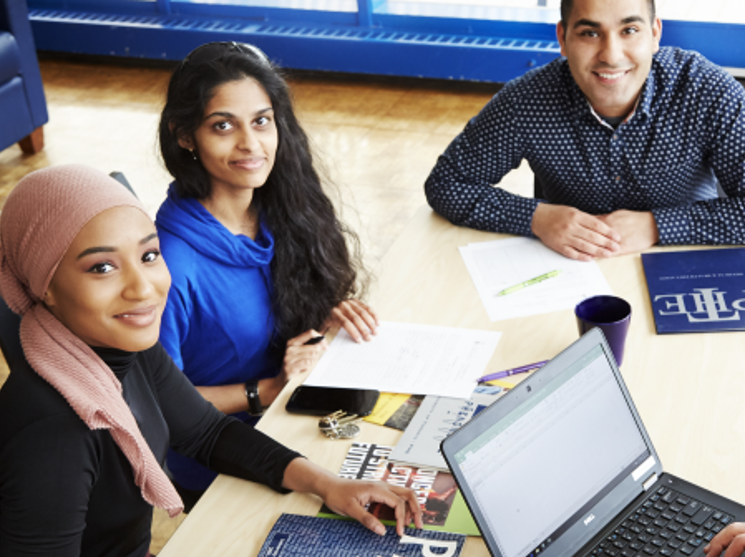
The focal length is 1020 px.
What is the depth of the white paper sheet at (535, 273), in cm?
206.4
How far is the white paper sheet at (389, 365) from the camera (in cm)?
181.4
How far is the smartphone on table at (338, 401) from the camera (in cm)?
173.3
